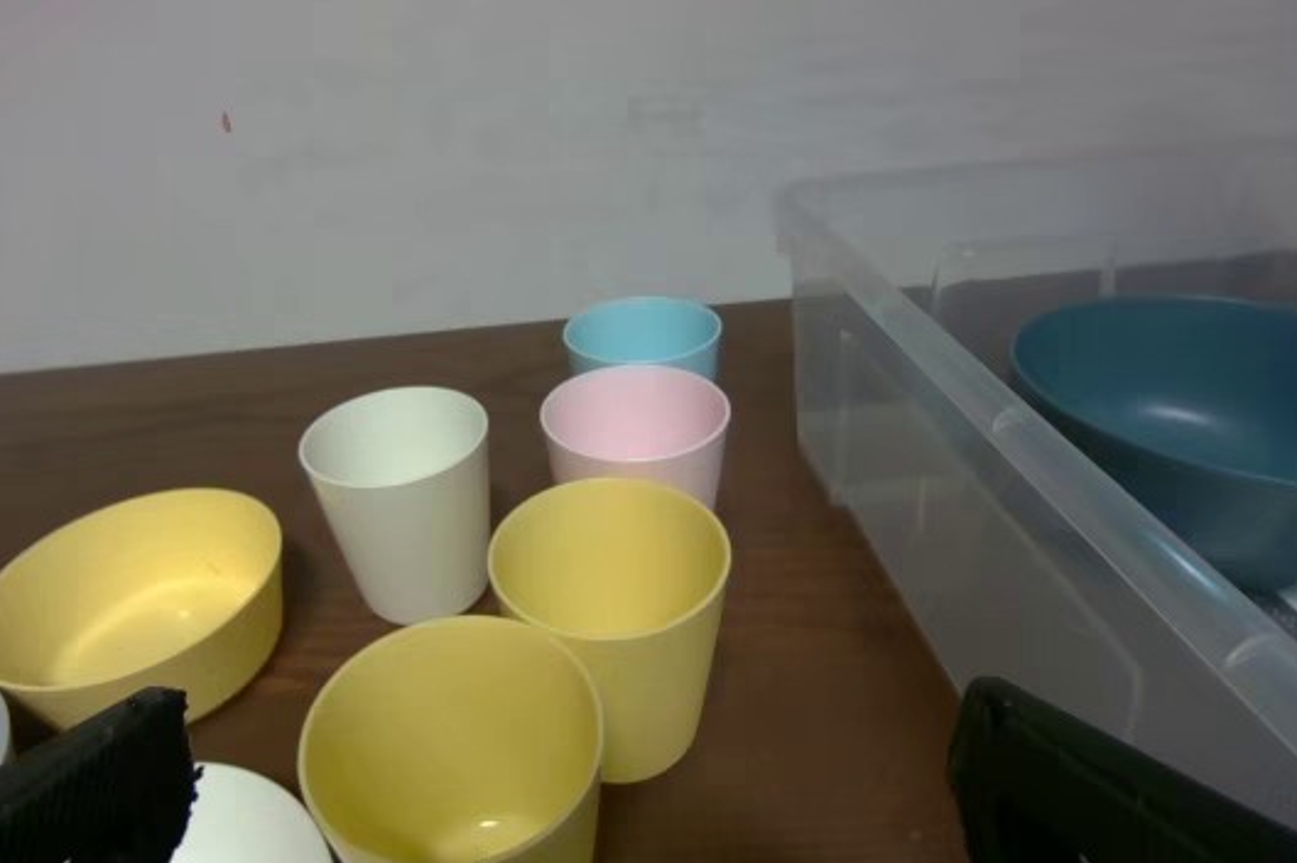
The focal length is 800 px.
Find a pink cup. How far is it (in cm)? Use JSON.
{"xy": [633, 418], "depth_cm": 35.6}
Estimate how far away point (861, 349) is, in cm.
30.5
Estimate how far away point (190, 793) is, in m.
0.097
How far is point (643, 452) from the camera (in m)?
0.360
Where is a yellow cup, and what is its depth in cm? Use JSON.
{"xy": [611, 547], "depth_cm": 29.3}
